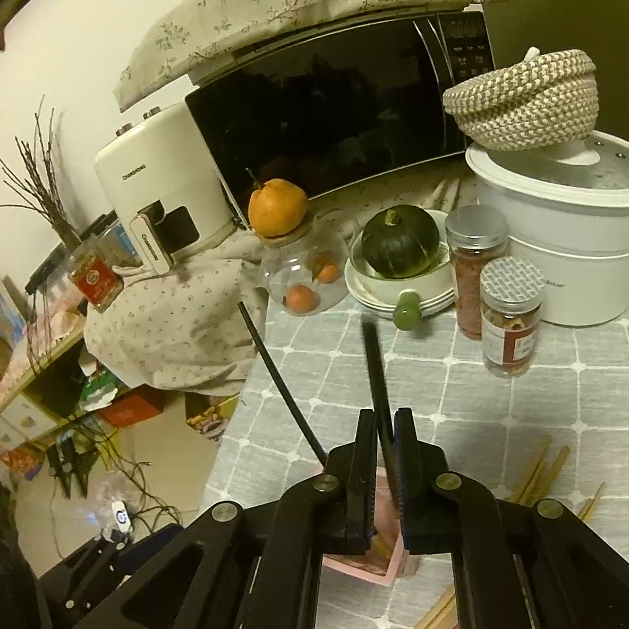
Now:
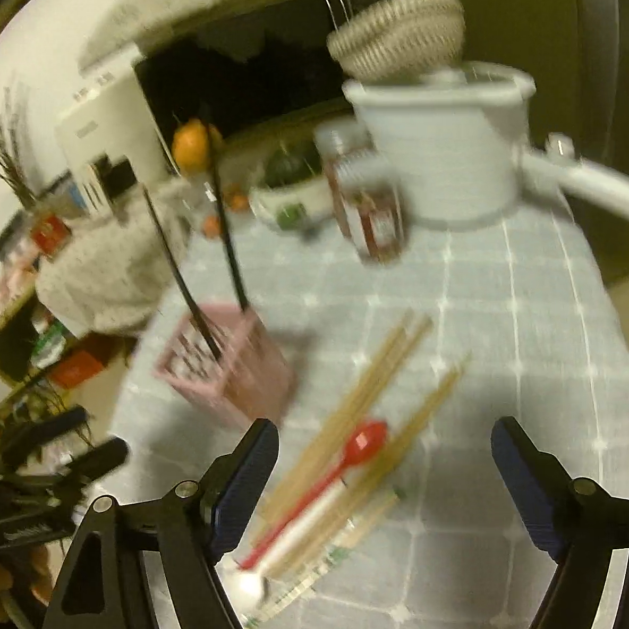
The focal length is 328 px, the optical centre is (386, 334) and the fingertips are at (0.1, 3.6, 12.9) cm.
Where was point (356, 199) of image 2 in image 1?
[503, 317]
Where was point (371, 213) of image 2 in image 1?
[517, 333]
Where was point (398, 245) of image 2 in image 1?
[530, 355]
